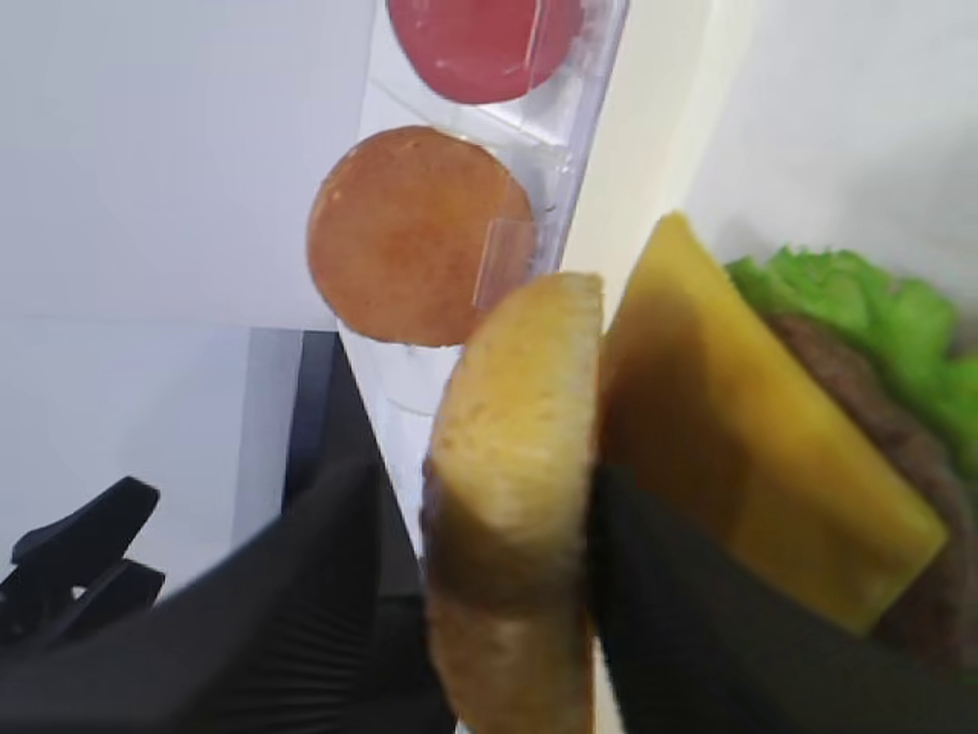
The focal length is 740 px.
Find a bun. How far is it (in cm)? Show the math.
Location: (511, 581)
Edge pixels: (424, 500), (586, 504)
Size in pixels = √((586 − 424)² + (504 − 500)²) = 162 px
Real size ≈ 2.6 cm
Distance from the camera = focal length × real size / size in pixels = 740 × 2.6 / 162 = 11.9 cm
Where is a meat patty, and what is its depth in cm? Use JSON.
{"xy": [888, 427], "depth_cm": 11.7}
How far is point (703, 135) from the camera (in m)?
0.23
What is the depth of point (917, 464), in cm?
11.3
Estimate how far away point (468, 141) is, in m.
0.30
